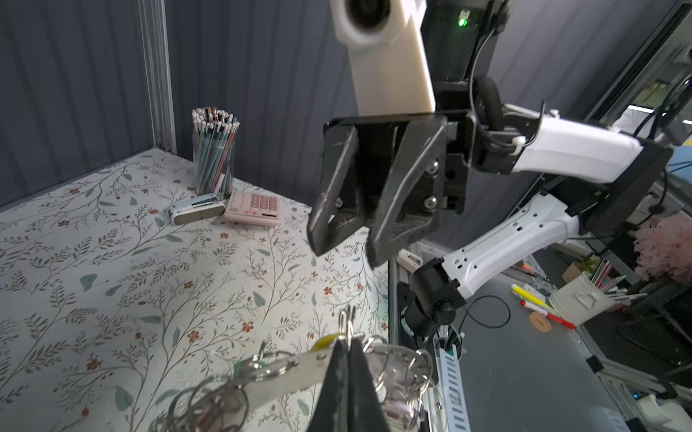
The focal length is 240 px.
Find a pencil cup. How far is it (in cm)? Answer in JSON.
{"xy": [213, 160], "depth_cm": 54.3}
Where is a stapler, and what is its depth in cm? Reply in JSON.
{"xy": [195, 211], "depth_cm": 51.7}
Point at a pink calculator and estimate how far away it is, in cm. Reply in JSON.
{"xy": [254, 207], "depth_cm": 58.8}
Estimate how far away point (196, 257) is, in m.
0.463
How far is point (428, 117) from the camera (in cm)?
13.8
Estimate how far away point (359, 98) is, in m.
0.162
